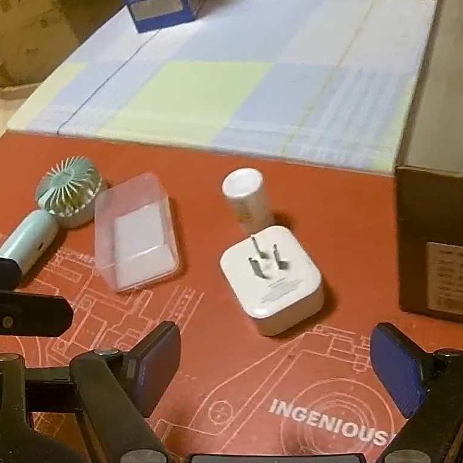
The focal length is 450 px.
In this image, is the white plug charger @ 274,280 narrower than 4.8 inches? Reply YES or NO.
YES
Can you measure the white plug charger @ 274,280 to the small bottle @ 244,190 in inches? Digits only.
2.5
